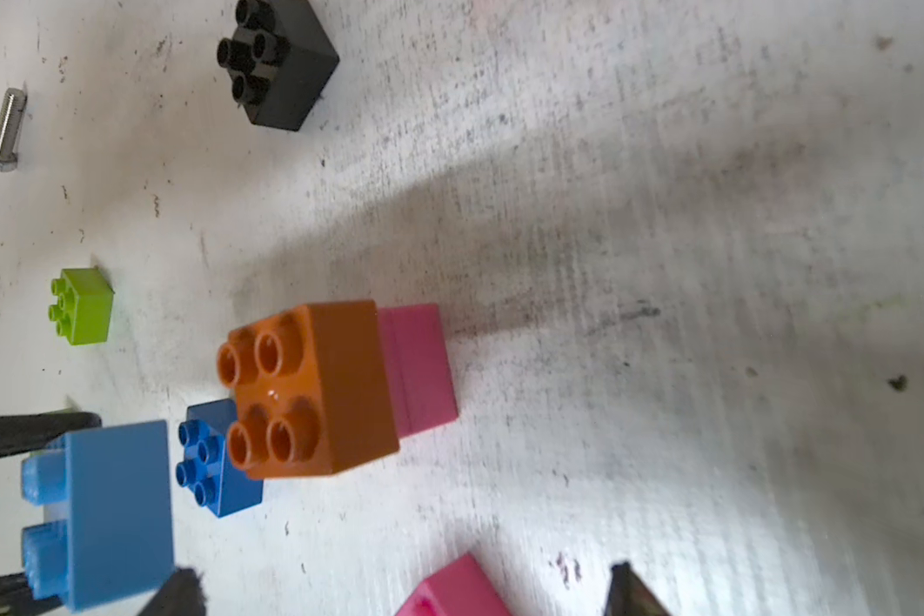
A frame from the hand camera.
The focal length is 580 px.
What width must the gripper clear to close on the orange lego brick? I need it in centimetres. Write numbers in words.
three centimetres
